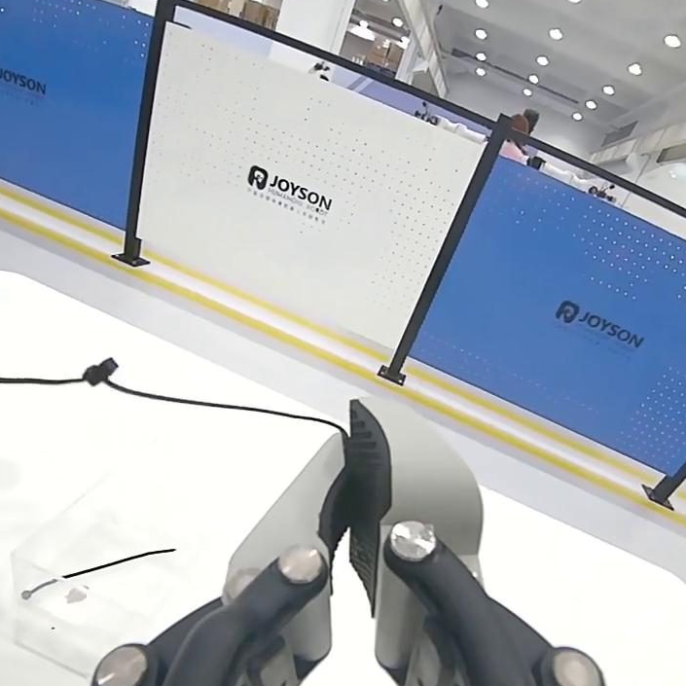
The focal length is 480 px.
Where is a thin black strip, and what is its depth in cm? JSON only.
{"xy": [501, 130], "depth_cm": 157.0}
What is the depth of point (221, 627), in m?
0.075
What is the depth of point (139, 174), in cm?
180.3
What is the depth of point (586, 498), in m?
1.988
